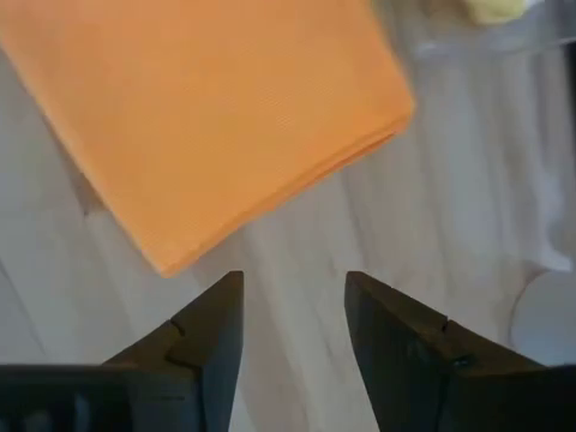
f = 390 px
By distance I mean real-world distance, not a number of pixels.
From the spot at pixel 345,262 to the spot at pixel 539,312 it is 18.6 centimetres.
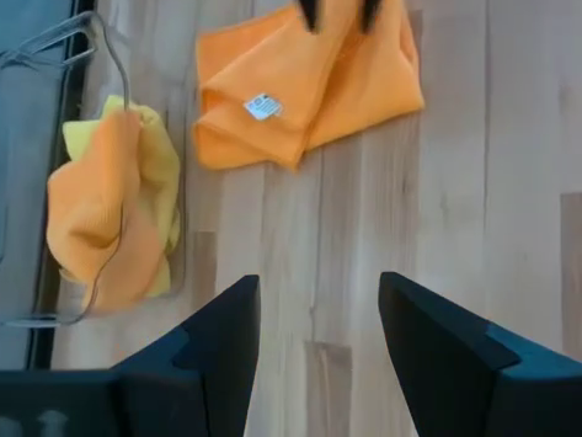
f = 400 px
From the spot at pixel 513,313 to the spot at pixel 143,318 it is 32.5 centimetres.
